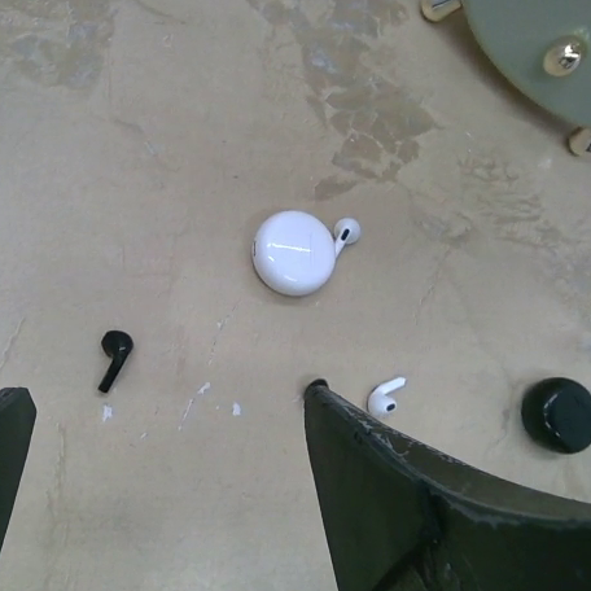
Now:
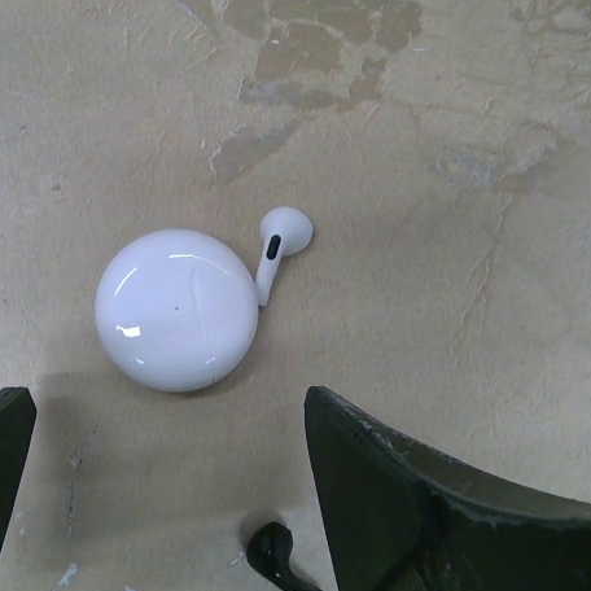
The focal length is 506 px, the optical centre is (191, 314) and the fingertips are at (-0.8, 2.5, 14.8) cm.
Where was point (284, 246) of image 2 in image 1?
[349, 236]
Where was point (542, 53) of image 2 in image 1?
[468, 184]
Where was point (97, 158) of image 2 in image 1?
[258, 169]
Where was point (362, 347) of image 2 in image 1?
[372, 301]
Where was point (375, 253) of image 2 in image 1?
[384, 255]
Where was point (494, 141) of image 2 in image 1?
[444, 218]
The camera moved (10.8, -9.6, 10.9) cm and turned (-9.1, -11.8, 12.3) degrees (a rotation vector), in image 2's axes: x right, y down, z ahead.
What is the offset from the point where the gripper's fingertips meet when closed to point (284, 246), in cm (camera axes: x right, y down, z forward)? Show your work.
In image 1: (349, 236)
Lens distortion: small
Corrected for the turn = (349, 236) rotated by (9.1, 11.8, -12.3) degrees = (450, 91)
Disparity in x = 450 - 284 = 166 px
Pixels from centre = 450 - 191 = 259 px
Depth = (focal length * move right - pixels from centre * move ahead) / disparity = (506 * 10.8 - 259 * 10.9) / 166 = (5464.8 - 2823.1) / 166 = 2641.7 / 166 = 15.9 cm
Right of the camera = (x - centre x) * depth / focal length = (284 - 191) * 15.9 / 506 = 2.9 cm
Down from the camera = (y - centre y) * depth / focal length = (246 - 314) * 15.9 / 506 = -2.1 cm
Offset = (right, down, depth) - fingertips = (2.9, -2.1, 15.9) - (-0.8, 2.5, 14.8) = (3.7, -4.6, 1.1) cm
Is that point where the fingertips would close? no
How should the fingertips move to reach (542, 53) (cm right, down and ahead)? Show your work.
In image 1: (468, 184)
Lens distortion: small
Corrected for the turn = (468, 184) rotated by (9.1, 11.8, -12.3) degrees = (596, -17)
Disparity in y = -17 - 53 = -70 px
Pixels from centre = -17 - 314 = -331 px
Depth = (focal length * move down - pixels from centre * move ahead) / disparity = (506 * (-9.6) - (-331) * 10.9) / (-70) = (-4857.6 - (-3607.9)) / (-70) = -1249.7 / (-70) = 17.9 cm
Right of the camera ≈ 12.6 cm
Down from the camera ≈ -9.4 cm
Offset = (right, down, depth) - fingertips = (12.6, -9.4, 17.9) - (-0.8, 2.5, 14.8) = (13.4, -11.9, 3.1) cm
Is that point where the fingertips would close? no
